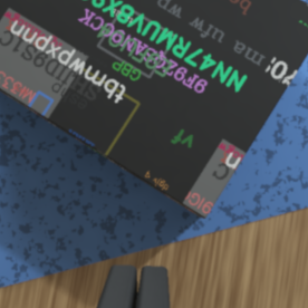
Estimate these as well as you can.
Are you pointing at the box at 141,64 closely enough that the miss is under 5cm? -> Yes
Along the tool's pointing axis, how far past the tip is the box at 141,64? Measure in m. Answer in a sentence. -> In the gripper's forward direction, the gap from the tips to the box at 141,64 measures 0.203m.
